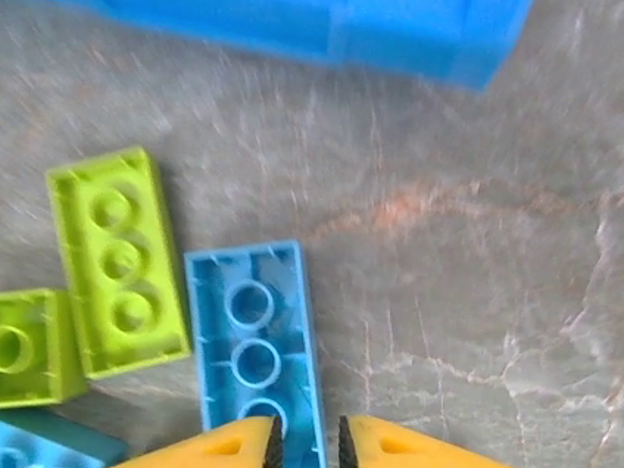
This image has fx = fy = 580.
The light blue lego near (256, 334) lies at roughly 6.5 inches from the camera.
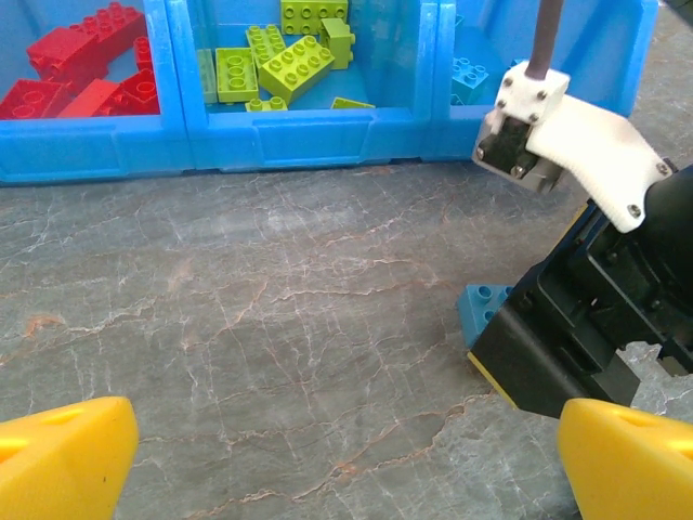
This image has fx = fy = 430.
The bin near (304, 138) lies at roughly 10.6 inches from the camera.
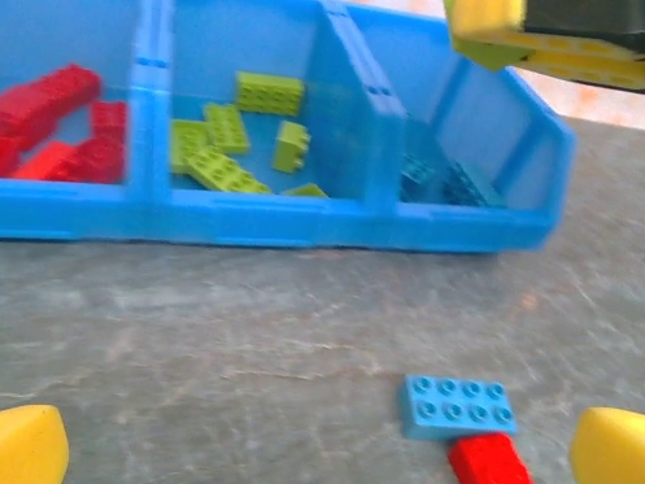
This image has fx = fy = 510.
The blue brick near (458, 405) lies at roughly 11.6 inches from the camera.
